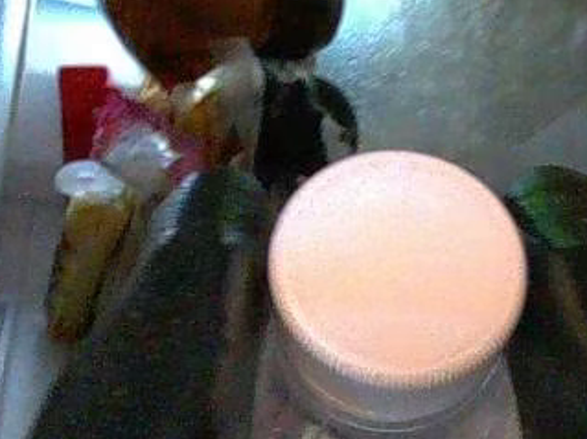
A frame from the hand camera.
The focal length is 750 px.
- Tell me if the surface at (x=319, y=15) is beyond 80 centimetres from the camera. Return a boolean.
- False
